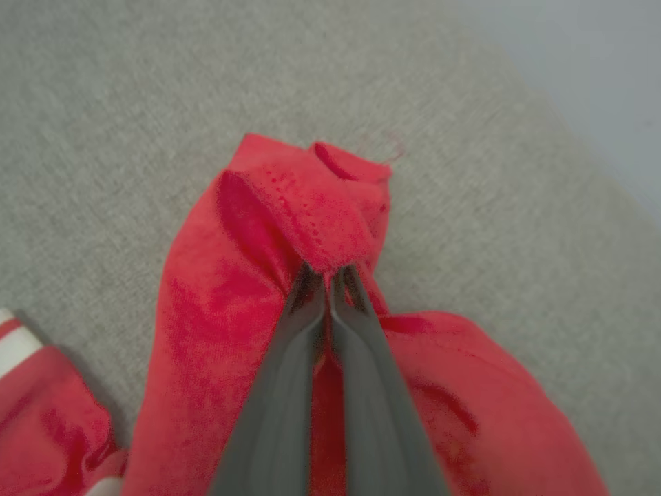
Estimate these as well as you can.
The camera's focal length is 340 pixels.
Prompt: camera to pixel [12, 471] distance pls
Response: Roughly 8.1 centimetres

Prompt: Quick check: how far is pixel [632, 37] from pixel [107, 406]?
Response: Roughly 36.5 centimetres

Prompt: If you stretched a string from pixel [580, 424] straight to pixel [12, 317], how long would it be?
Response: Roughly 19.4 centimetres

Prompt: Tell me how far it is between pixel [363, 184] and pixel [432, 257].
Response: Roughly 3.7 centimetres

